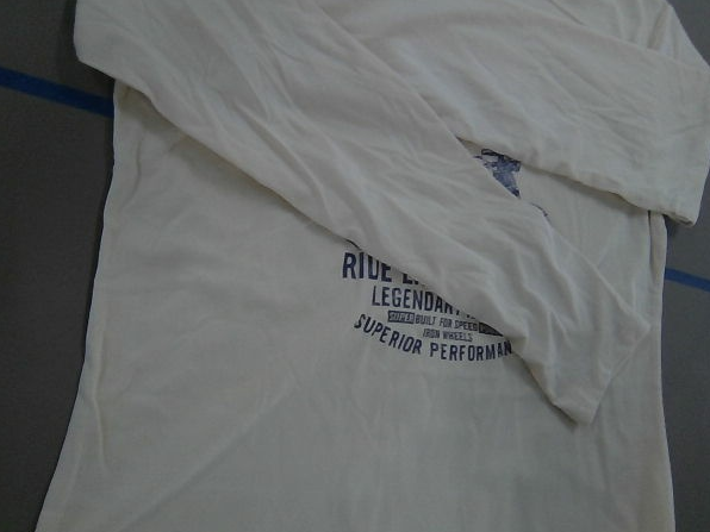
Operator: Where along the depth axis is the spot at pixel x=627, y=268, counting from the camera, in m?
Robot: 0.427 m
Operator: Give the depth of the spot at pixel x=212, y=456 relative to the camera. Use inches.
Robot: 11.6 in
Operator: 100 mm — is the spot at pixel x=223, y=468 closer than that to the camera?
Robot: No
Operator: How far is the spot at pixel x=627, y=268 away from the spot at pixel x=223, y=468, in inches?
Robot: 12.9 in
